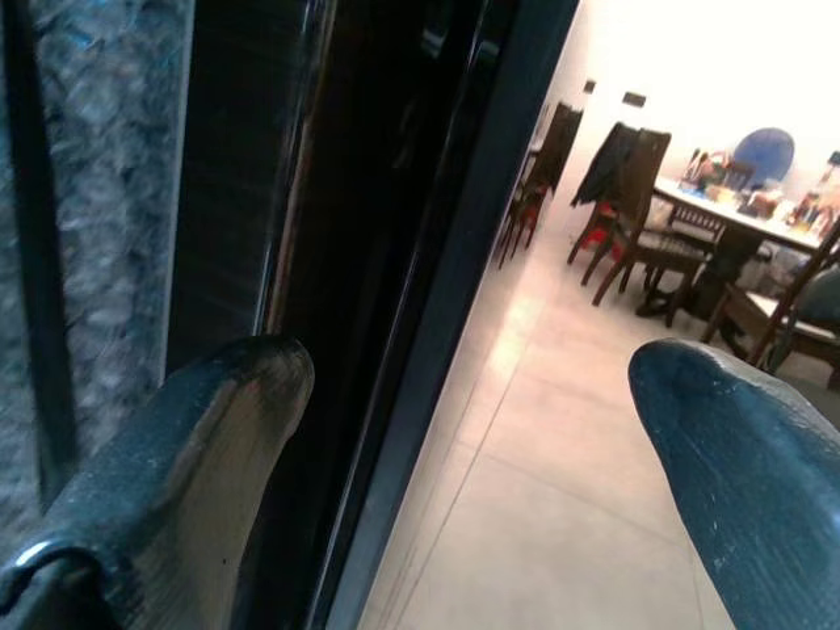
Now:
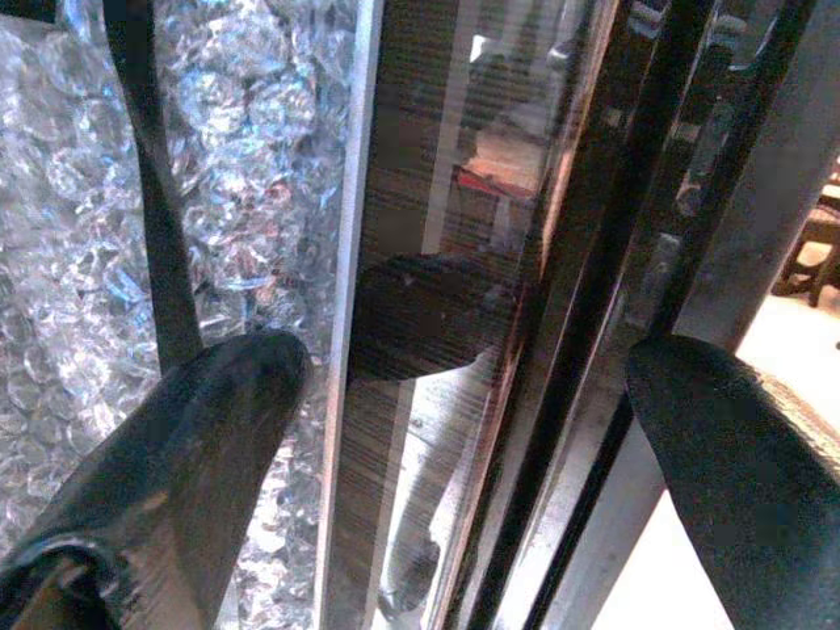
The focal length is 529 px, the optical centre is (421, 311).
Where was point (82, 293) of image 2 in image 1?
out of view
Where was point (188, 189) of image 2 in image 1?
out of view
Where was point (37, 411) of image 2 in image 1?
out of view
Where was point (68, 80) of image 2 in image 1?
out of view
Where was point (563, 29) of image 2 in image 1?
out of view
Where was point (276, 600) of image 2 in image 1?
out of view
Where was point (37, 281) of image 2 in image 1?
out of view
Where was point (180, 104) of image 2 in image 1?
out of view
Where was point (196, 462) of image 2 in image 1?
on the gripper
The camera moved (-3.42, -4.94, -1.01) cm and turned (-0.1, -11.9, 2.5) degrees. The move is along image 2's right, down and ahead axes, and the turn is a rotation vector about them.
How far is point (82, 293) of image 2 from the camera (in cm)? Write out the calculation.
Same point in image 1: out of view, so can't triangulate
Depth: about 9.9 cm
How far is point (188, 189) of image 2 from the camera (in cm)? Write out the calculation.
Same point in image 1: out of view, so can't triangulate
Depth: about 8.7 cm
